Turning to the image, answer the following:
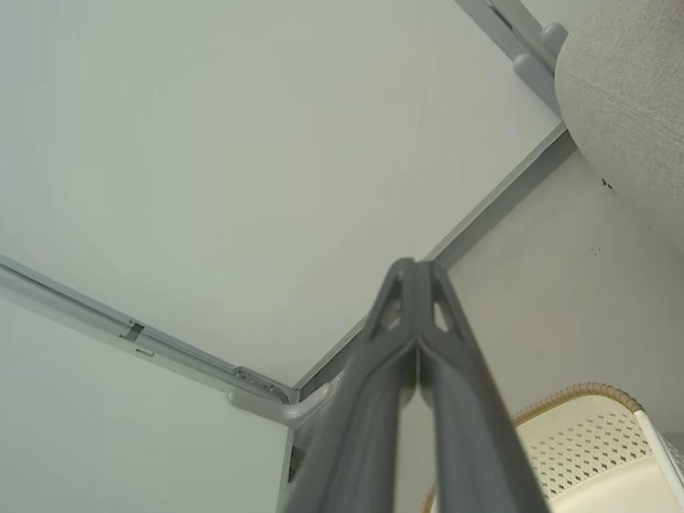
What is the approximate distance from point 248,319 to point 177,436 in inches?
10.98

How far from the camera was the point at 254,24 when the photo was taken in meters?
0.748

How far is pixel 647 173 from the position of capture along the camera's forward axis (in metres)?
0.303

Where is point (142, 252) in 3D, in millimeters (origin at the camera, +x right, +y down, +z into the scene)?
(-412, -9, 996)

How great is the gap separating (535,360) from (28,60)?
0.964 m

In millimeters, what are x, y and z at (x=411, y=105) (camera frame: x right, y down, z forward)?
(128, -276, 806)

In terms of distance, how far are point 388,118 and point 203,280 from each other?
1.762 feet

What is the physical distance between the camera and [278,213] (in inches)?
36.97

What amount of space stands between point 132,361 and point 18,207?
1.221 ft

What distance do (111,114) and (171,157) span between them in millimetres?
119

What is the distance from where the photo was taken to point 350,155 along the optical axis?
86.4cm

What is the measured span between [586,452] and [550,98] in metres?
0.597

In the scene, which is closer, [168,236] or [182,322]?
[168,236]

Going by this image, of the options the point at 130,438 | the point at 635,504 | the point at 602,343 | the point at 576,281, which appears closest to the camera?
the point at 635,504

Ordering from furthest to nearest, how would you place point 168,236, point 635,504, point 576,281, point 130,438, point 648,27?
point 168,236
point 130,438
point 576,281
point 635,504
point 648,27

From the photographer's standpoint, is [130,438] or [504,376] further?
[130,438]

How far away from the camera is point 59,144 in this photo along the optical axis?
34.23 inches

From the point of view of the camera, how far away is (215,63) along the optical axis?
2.575 ft

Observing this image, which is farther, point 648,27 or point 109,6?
point 109,6

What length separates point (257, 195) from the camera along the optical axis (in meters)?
0.917

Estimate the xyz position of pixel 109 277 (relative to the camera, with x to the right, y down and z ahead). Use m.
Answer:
(-0.494, 0.044, 1.032)

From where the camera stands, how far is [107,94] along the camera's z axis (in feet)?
2.685

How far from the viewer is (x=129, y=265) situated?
1.015 meters
